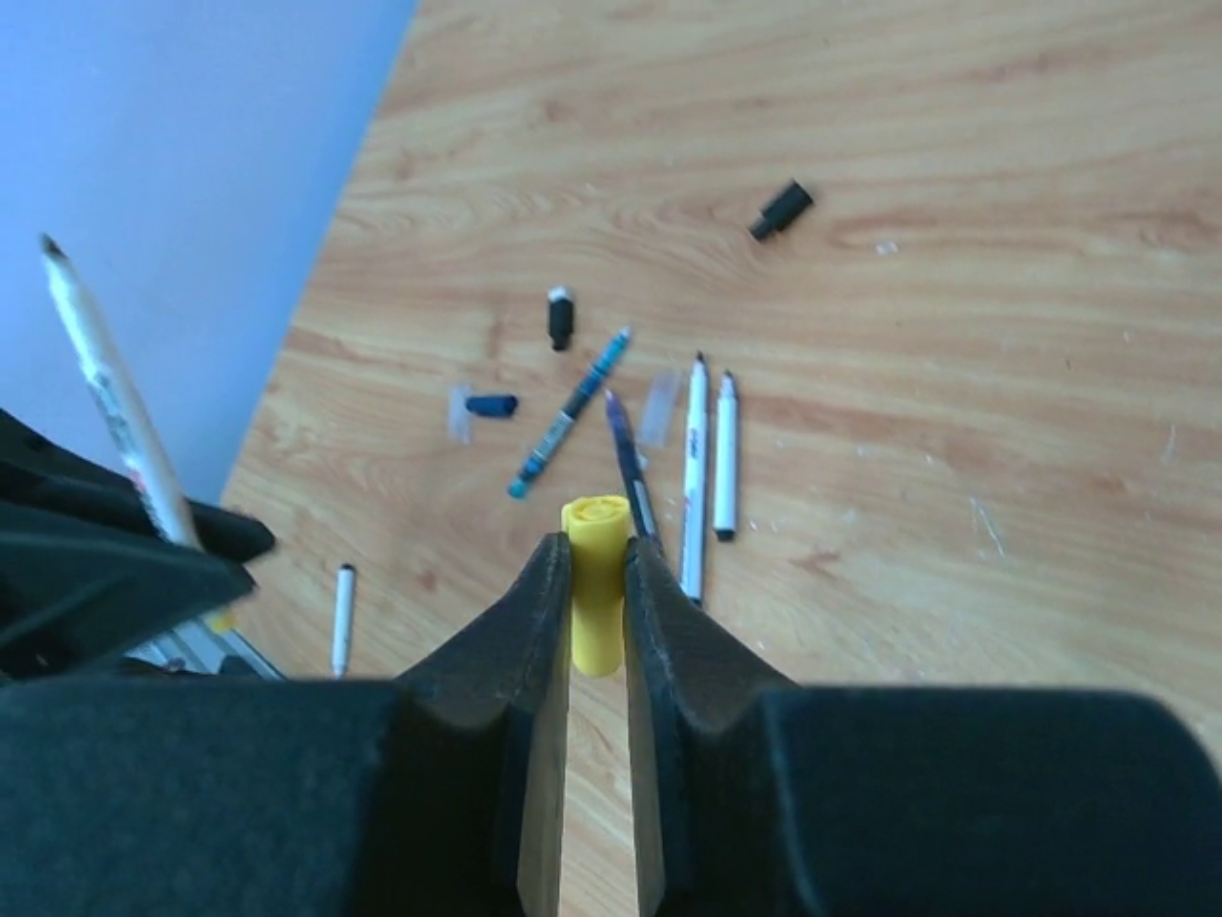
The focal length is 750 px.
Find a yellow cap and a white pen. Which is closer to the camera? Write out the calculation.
Yellow cap: pixel (596, 520), depth ~ 13.6 cm
White pen: pixel (728, 402), depth ~ 36.7 cm
Compare the depths: 13.6 < 36.7
Answer: yellow cap
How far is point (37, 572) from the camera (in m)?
0.220
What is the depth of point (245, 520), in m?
0.243
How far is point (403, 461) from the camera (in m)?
0.536
